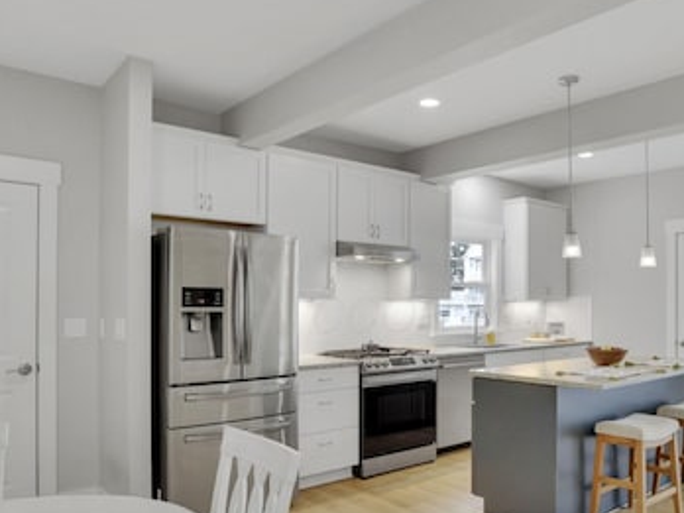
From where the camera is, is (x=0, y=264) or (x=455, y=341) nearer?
(x=0, y=264)

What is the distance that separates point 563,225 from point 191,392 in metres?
4.61

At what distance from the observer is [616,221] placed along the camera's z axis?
6420 millimetres

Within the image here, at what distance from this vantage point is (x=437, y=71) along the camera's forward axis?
3.04m

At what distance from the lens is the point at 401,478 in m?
4.57

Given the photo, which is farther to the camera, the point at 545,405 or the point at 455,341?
the point at 455,341

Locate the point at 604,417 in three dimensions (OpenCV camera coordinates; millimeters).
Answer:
(1622, 995, 3616)

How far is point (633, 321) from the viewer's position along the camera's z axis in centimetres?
619

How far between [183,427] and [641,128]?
3315 mm

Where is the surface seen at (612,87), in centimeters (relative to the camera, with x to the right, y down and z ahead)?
(171, -107, 386)

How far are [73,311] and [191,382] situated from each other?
918mm

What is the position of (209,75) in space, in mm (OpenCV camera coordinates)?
(-767, -1072, 4063)

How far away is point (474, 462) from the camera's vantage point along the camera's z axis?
12.3 ft

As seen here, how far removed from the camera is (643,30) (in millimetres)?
3085

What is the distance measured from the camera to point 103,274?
4.18 metres

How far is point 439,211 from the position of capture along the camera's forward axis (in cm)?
562

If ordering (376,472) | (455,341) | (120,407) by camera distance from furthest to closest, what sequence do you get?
(455,341) > (376,472) > (120,407)

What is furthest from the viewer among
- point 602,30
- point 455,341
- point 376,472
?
point 455,341

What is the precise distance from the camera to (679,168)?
5.90 meters

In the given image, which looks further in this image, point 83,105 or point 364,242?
point 364,242

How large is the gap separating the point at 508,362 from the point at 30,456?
3.75 m

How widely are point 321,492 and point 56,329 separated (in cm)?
199

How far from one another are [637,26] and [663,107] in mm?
805
